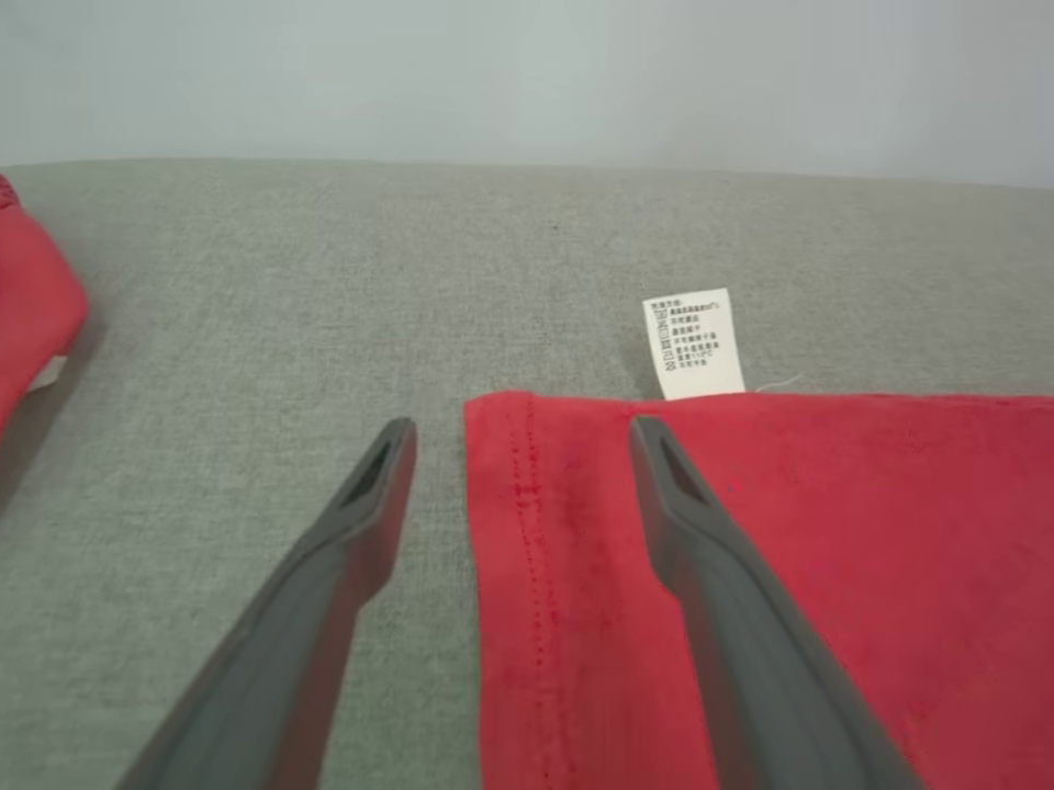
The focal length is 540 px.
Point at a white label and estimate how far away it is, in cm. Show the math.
Pixel: (690, 316)
Endpoints: (684, 294), (702, 396)
Span in pixels = sqrt((702 - 684)^2 + (396 - 294)^2) = 104 px
True span ≈ 3.0 cm
Depth = focal length * true span / span in pixels = 540 * 3.0 / 104 = 15.6 cm
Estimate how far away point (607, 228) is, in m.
0.225
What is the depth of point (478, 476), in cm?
13.7
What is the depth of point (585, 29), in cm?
34.3
